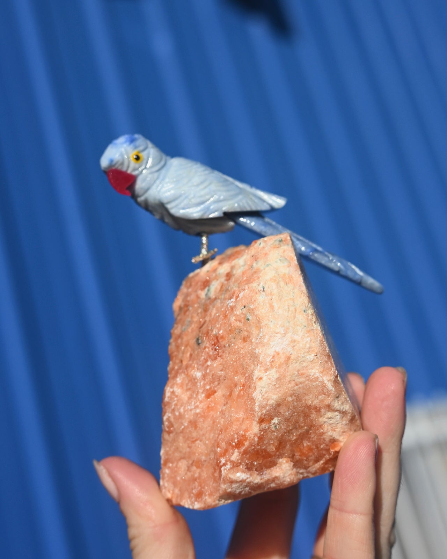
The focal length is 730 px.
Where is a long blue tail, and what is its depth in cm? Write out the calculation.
Pixel: (308, 250)
Edge pixels: (230, 213), (382, 288)
Apparent span = sqrt((382 - 230)**2 + (288 - 213)**2) = 169 px
Real span ~ 5.8 cm
Distance from the camera = focal length * real span / apparent span = 730 * 5.8 / 169 = 25.1 cm
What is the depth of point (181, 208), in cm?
25.2
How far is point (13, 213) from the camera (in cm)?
33.3
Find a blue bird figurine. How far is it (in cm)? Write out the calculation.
Pixel: (205, 201)
Edge pixels: (104, 154), (381, 286)
Apparent span = sqrt((381 - 104)**2 + (286 - 154)**2) = 307 px
Real span ~ 10.7 cm
Distance from the camera = focal length * real span / apparent span = 730 * 10.7 / 307 = 25.4 cm
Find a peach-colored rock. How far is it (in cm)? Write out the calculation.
Pixel: (250, 382)
Edge pixels: (239, 498), (263, 239)
Apparent span = sqrt((263 - 239)**2 + (498 - 239)**2) = 260 px
Real span ~ 7.9 cm
Distance from the camera = focal length * real span / apparent span = 730 * 7.9 / 260 = 22.2 cm
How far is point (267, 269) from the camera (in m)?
0.221
